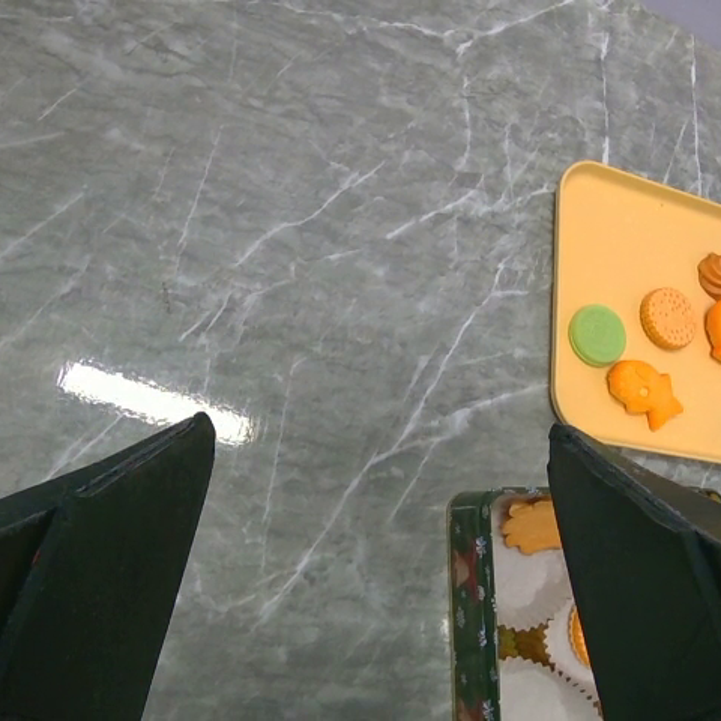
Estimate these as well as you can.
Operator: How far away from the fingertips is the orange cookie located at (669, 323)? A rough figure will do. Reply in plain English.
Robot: I estimate 37 centimetres.
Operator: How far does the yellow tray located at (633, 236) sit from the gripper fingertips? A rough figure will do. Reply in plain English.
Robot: It measures 39 centimetres.
